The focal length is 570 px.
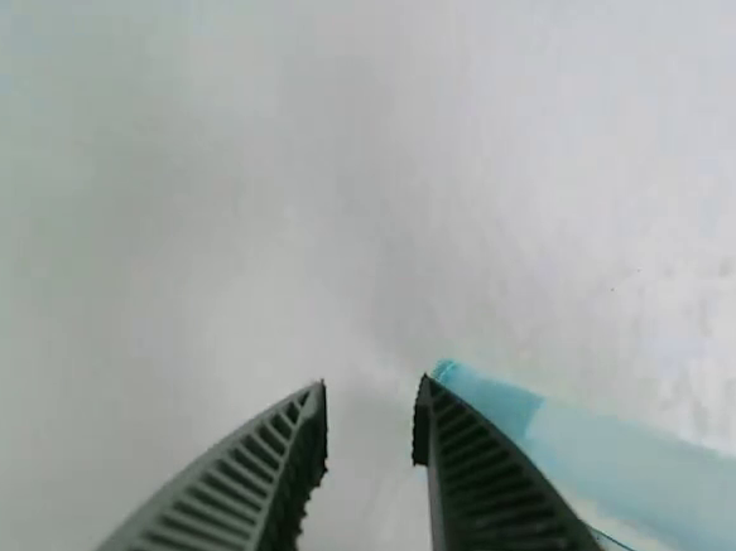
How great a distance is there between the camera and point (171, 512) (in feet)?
0.280

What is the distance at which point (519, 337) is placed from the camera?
28.2cm

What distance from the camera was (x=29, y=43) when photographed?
340 millimetres

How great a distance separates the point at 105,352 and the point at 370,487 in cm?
15.7

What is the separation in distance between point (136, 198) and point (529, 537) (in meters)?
0.290

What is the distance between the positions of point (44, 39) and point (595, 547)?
0.387 m

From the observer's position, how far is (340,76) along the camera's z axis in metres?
0.315

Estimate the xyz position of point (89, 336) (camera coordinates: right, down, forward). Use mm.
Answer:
(-151, 33, 306)

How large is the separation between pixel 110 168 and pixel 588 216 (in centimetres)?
26.0

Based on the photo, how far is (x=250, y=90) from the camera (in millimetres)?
319

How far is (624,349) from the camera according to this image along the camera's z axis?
0.276 meters

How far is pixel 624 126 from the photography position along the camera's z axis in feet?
0.962

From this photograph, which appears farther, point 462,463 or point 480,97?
point 480,97

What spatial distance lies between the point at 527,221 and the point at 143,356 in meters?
0.212

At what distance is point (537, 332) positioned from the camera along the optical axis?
0.282 metres

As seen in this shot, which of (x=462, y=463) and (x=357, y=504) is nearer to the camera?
(x=462, y=463)

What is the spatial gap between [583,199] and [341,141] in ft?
0.423

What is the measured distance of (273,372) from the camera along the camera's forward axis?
293mm

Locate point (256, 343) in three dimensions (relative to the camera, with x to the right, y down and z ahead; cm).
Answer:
(-5.8, 3.6, 29.6)

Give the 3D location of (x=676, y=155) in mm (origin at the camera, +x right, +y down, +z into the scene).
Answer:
(153, -60, 288)

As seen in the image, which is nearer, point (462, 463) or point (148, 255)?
point (462, 463)
